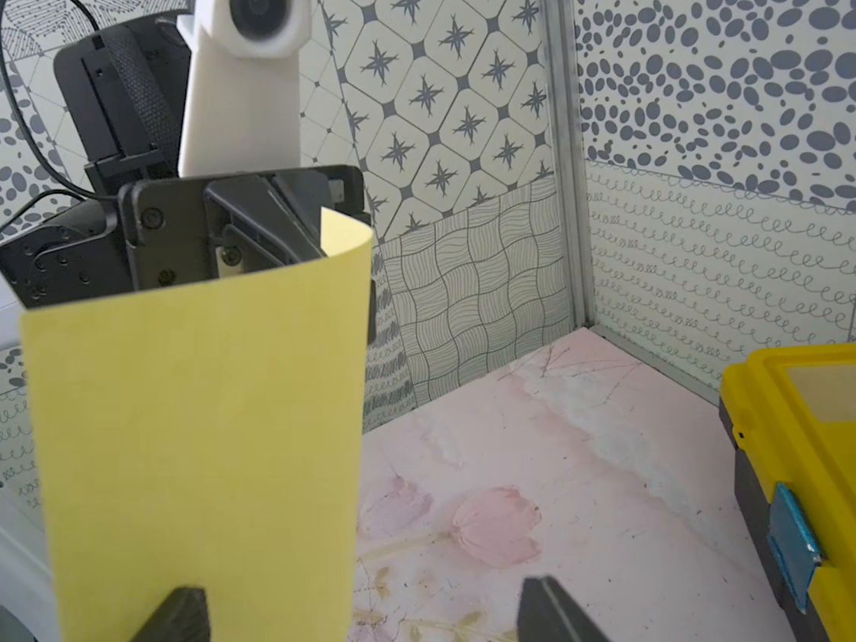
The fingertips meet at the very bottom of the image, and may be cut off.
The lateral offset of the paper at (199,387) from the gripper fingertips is 29 mm left.
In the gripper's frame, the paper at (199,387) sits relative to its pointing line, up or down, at 37 mm up.
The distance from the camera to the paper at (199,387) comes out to 90 mm.
